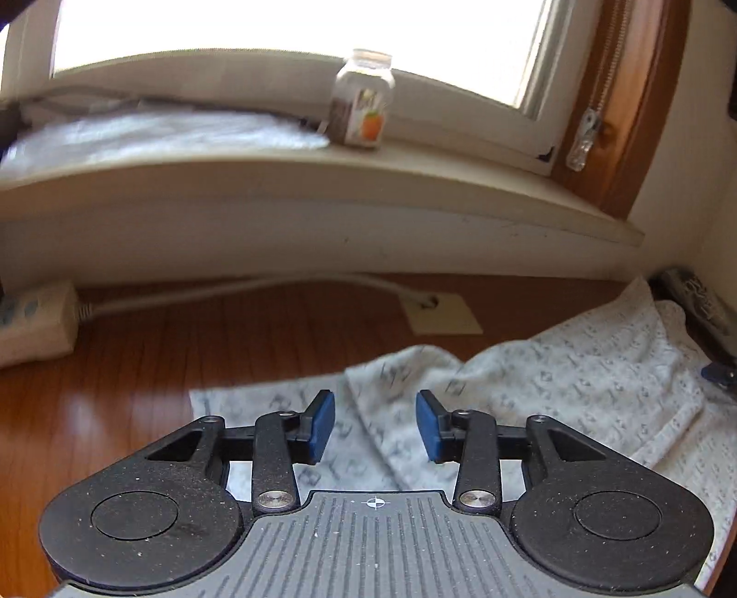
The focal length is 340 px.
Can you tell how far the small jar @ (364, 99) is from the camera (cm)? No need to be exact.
23 centimeters
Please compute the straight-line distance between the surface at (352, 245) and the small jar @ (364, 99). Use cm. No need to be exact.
13 centimeters
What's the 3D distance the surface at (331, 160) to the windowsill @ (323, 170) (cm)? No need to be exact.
1 centimeter
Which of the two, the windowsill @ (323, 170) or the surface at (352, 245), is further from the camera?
the surface at (352, 245)
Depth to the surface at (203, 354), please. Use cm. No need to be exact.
21 centimeters
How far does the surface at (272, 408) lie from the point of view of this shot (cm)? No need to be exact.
18 centimeters
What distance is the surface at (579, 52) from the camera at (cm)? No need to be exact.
31 centimeters
